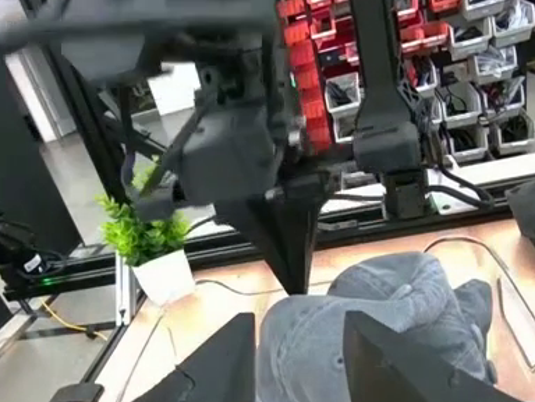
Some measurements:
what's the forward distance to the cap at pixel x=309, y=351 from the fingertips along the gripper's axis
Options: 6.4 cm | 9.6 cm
9.6 cm
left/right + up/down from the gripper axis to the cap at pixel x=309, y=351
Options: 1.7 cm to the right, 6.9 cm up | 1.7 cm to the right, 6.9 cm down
1.7 cm to the right, 6.9 cm down
